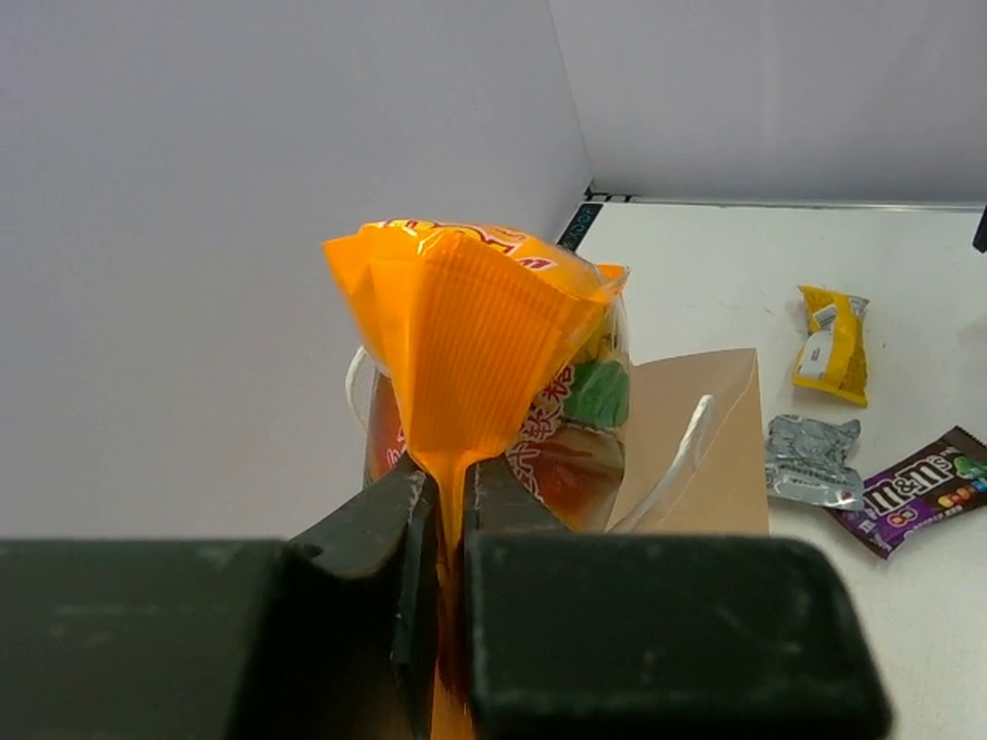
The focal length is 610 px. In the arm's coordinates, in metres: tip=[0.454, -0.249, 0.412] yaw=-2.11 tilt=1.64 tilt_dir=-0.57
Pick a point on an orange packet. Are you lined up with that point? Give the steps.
Orange packet: pixel (471, 332)
Going straight down, the gripper lands at: (460, 443)
Offset right in the picture ≈ 0.018 m
Offset up in the picture ≈ -0.002 m
Picture right, in the arm's axes = (cos(yaw), sin(yaw)) = (cos(-2.11), sin(-2.11)) = (-0.513, -0.858)
Picture up, in the arm's axes = (-sin(yaw), cos(yaw)) = (0.858, -0.513)
Move = offset right × picture right + offset up × picture up = 0.018 × (-0.513, -0.858) + (-0.002) × (0.858, -0.513) = (-0.011, -0.014) m
Goal = tip + move = (0.454, -0.249) + (-0.011, -0.014) = (0.443, -0.263) m
Distance to move = √((-0.011)² + (-0.014)²) = 0.018 m
Lined up (within 0.02 m)? 0.018 < 0.02, so yes
